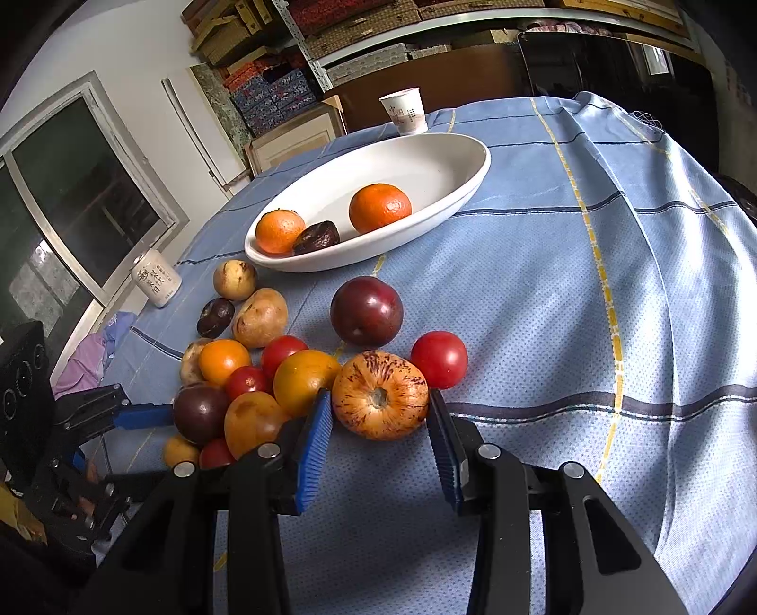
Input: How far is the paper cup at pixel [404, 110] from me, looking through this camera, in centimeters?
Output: It's 39.5 centimeters away.
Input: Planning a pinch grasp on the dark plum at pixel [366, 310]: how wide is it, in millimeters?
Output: It's about 40 millimeters across.
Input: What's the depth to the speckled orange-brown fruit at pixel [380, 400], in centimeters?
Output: It's roughly 11.6 centimeters from the lens.
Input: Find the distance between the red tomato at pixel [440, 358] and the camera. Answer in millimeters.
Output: 126 millimeters from the camera.
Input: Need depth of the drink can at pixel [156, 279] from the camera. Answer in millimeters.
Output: Roughly 350 millimeters from the viewpoint.
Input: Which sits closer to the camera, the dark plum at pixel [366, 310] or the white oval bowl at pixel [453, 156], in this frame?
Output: Should be the dark plum.
